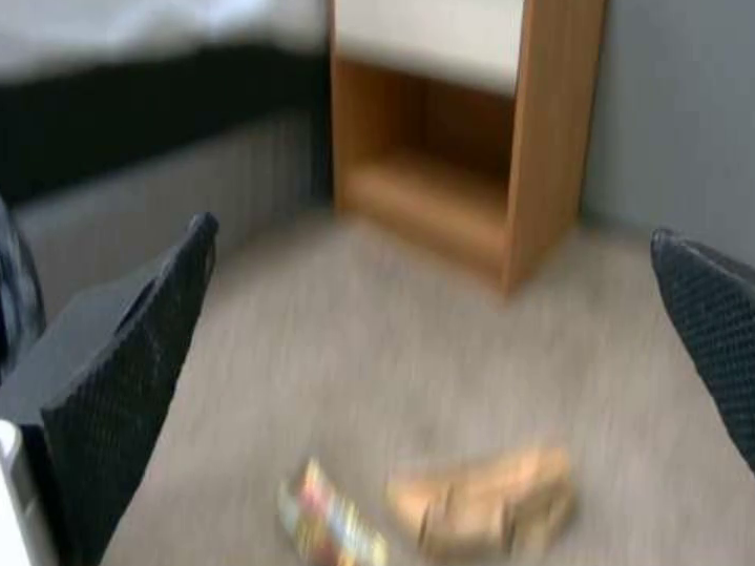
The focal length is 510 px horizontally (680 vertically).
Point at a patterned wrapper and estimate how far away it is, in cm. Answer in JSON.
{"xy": [335, 541], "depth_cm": 48.5}
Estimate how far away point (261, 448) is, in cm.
60.1
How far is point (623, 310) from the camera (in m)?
0.819
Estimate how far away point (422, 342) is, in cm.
75.1
